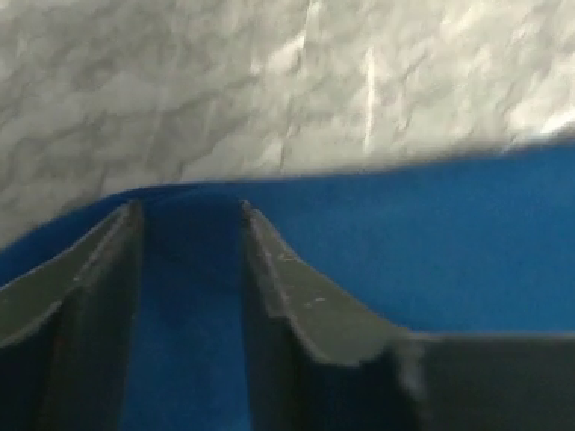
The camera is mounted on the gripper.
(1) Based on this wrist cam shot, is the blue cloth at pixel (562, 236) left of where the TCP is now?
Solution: No
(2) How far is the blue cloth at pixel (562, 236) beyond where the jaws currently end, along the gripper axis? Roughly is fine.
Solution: 2 centimetres
